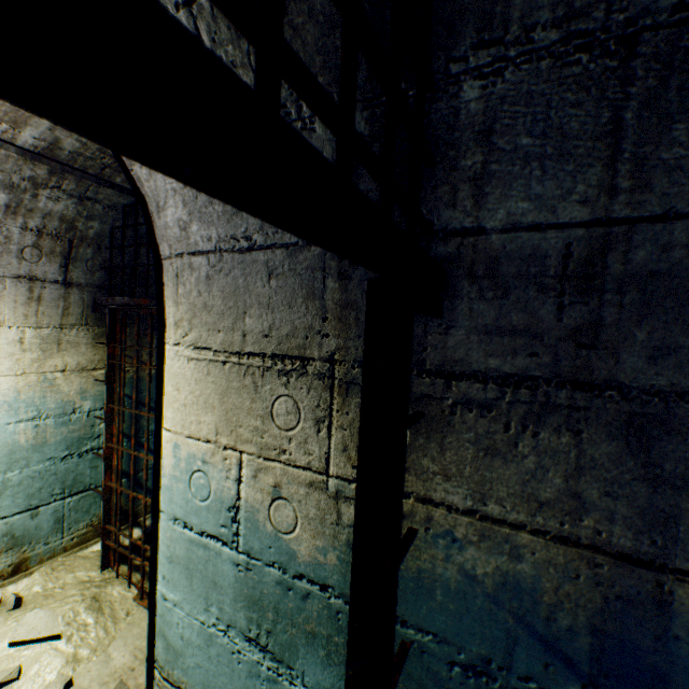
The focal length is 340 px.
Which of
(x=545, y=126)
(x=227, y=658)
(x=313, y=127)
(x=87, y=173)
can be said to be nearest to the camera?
(x=545, y=126)

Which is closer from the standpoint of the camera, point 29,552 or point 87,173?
point 87,173

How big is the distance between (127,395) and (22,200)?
1.62m

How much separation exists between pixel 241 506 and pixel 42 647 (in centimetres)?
203

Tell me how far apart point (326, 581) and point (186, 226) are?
48.9 inches

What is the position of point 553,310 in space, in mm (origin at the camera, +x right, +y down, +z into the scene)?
(450, -73, 741)

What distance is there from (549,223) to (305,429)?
2.68ft

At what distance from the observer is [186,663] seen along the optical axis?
129 centimetres

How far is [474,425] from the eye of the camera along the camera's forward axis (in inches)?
32.3

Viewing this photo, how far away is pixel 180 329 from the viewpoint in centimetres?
129

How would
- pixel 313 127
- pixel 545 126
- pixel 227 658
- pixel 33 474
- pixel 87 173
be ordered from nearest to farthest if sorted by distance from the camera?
pixel 545 126, pixel 313 127, pixel 227 658, pixel 87 173, pixel 33 474

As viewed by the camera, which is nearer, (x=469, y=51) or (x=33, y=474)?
(x=469, y=51)

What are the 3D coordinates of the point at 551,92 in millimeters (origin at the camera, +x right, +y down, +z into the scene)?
(409, -499, 681)

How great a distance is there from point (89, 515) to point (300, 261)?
314cm

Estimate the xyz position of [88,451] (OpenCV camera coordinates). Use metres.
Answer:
(-2.08, 0.87, 2.80)

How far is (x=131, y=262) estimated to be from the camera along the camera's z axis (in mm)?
2936

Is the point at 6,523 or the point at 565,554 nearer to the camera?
the point at 565,554

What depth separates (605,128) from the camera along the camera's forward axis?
0.66 metres

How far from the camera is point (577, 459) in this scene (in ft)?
2.39

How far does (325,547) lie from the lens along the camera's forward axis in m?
1.01

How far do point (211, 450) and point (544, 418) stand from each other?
3.43 feet

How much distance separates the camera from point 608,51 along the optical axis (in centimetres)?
63

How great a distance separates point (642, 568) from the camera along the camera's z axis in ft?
2.23
